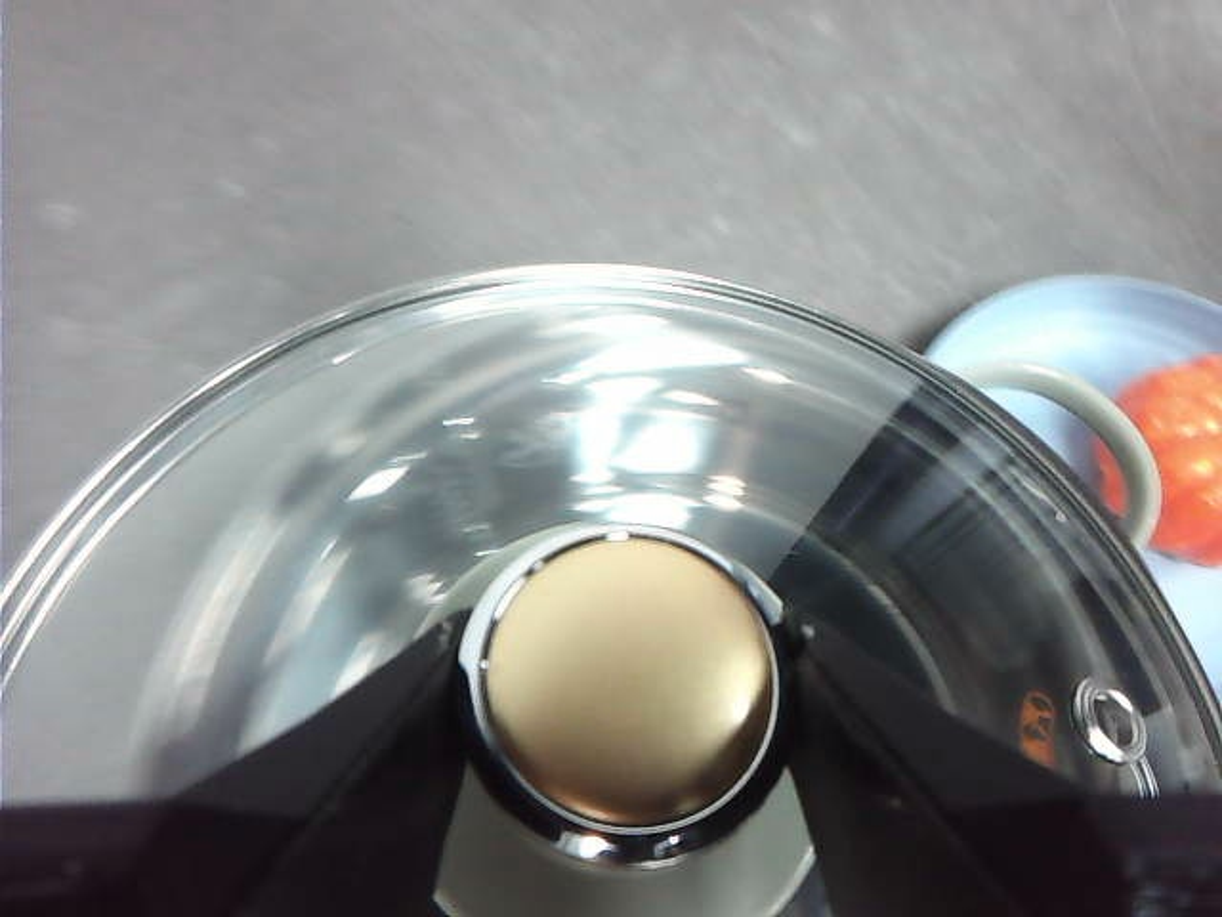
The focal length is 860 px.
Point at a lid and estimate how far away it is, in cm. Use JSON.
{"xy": [711, 438], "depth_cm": 20.2}
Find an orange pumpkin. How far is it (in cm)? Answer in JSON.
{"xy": [1173, 402], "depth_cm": 34.1}
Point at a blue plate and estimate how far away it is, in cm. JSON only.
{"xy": [1110, 329], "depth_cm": 40.4}
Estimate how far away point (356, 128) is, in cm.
45.3
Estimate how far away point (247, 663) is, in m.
0.183
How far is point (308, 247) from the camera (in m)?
0.419
